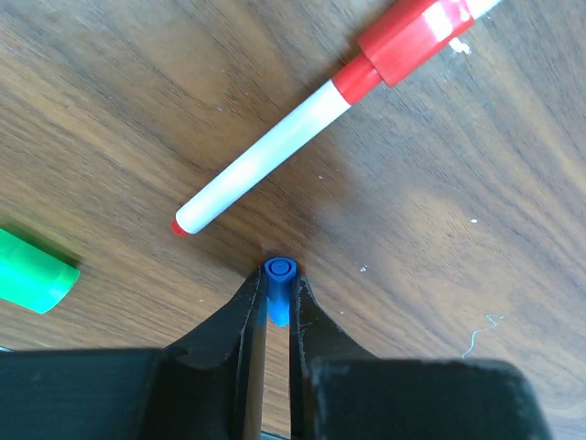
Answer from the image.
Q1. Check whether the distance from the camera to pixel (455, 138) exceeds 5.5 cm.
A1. Yes

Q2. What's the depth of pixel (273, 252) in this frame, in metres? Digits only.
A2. 0.140

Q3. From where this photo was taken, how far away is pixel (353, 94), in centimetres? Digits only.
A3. 9.2

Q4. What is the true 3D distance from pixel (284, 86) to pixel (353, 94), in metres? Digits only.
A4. 0.020

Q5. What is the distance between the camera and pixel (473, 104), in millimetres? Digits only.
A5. 106

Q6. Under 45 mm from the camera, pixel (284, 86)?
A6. No

